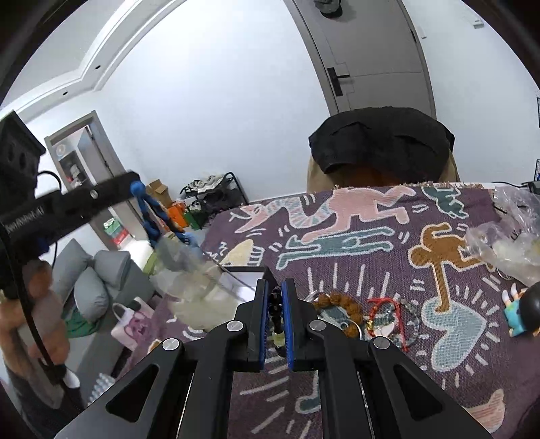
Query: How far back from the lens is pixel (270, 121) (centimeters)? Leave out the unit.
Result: 155.7
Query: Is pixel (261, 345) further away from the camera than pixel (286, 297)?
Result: no
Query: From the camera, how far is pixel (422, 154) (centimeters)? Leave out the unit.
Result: 45.6
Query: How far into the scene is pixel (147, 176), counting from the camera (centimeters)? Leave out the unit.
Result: 228.7
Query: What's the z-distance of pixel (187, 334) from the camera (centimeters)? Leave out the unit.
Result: 33.7
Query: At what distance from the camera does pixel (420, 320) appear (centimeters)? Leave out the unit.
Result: 21.5
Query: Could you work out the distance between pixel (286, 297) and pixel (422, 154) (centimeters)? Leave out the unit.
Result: 60.9
